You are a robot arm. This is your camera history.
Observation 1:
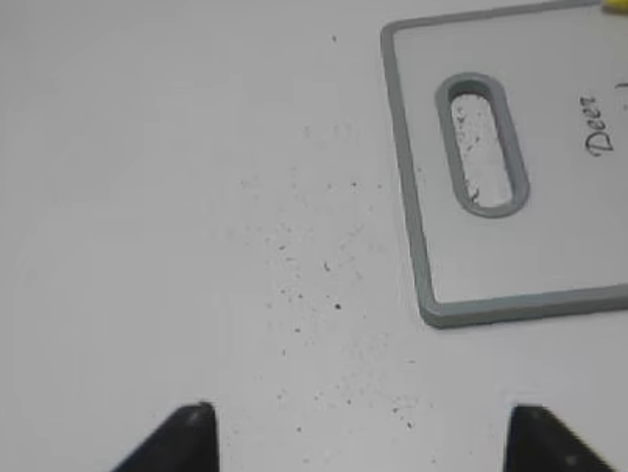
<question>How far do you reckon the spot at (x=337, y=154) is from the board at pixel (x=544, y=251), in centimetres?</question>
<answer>13.2 cm.</answer>
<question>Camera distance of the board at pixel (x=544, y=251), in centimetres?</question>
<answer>38.4 cm.</answer>
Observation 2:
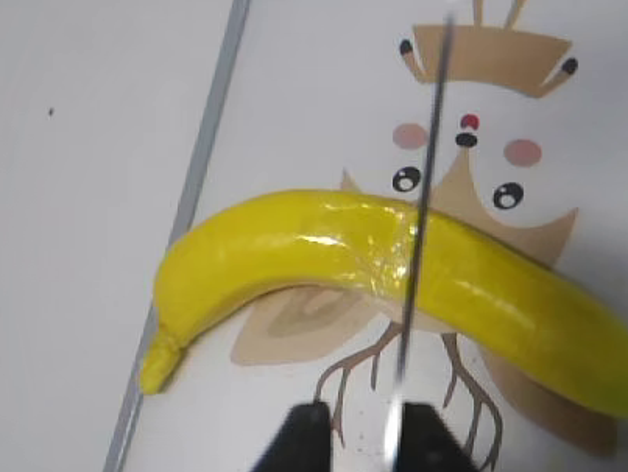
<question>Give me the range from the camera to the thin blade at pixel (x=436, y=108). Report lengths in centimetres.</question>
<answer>28.8 cm.</answer>
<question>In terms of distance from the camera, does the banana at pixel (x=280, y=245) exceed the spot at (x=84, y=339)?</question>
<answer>No.</answer>
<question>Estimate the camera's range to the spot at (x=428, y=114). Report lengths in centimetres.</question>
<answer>28.8 cm.</answer>
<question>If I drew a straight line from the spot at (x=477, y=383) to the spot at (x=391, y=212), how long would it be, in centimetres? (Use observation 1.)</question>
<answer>10.9 cm.</answer>
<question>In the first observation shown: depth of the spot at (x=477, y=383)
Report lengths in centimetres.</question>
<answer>34.9 cm.</answer>
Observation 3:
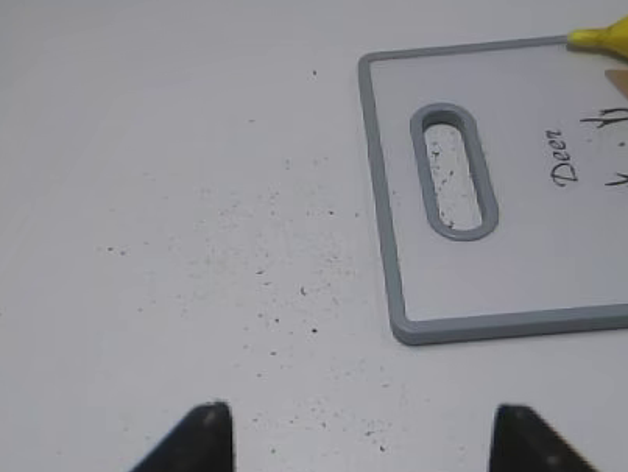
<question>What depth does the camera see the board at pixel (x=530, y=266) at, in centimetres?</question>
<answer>40.0 cm.</answer>
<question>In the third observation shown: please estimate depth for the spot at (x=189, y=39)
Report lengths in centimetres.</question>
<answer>54.9 cm.</answer>
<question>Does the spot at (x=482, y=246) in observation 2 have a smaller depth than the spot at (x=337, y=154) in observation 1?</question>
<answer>Yes.</answer>
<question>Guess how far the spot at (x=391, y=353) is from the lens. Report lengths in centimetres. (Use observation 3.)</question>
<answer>37.8 cm.</answer>
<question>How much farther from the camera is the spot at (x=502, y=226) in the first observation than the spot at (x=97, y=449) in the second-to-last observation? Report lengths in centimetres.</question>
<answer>9.7 cm.</answer>
